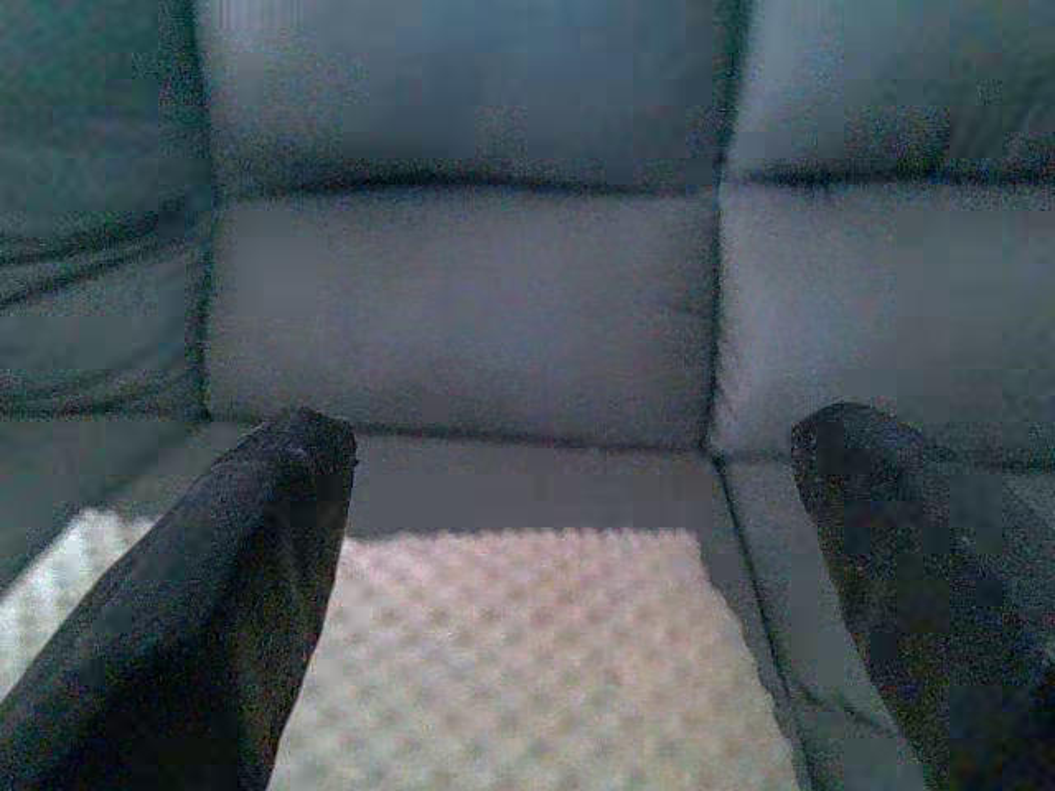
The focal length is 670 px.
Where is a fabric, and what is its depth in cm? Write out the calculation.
Position in the image: (485, 312)
Edges: (213, 303), (707, 323)
Span in the image = sqrt((707 - 213)^2 + (323 - 303)^2) = 494 px
True span ≈ 51.8 cm
Depth = focal length * true span / span in the image = 670 * 51.8 / 494 = 70.3 cm
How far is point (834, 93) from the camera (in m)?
0.602
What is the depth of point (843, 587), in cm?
8.8
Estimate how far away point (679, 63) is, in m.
0.612
